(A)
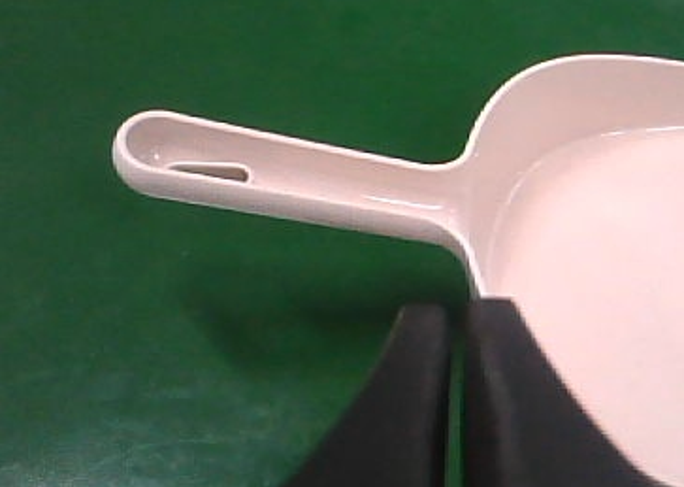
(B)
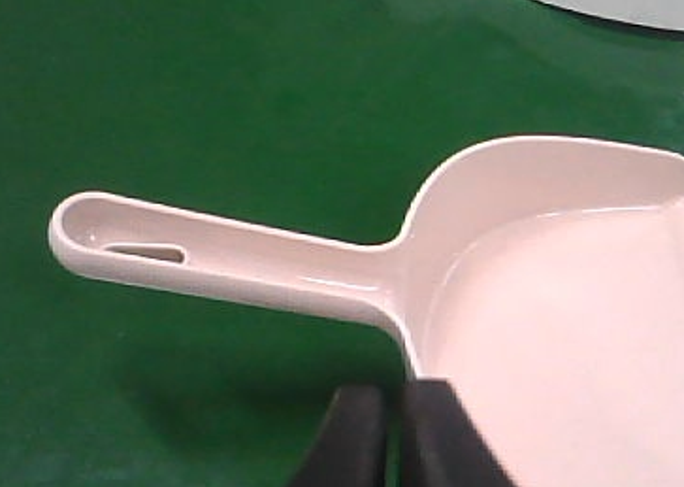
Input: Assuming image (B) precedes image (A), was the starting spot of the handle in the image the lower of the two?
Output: yes
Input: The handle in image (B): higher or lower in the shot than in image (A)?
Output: lower
